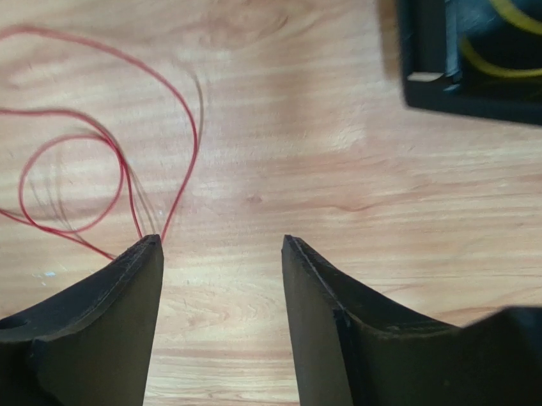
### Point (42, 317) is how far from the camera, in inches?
I'd say 2.8 in.

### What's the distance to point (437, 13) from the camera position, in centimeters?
16.6 cm, roughly.

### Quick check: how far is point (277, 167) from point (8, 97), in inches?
That's roughly 6.7 in.

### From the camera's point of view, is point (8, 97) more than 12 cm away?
yes

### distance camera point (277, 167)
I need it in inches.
About 9.7 in from the camera.

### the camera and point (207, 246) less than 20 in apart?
yes

